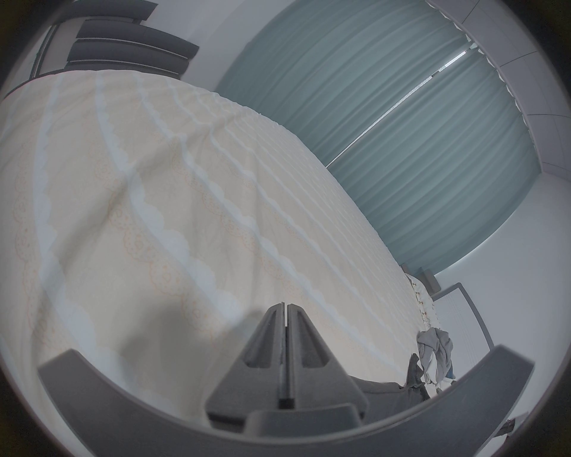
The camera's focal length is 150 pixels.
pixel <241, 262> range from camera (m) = 0.128
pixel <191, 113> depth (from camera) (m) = 0.213
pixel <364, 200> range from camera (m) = 1.345
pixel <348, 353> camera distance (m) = 0.148
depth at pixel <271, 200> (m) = 0.228
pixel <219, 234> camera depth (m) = 0.129
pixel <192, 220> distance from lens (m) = 0.116
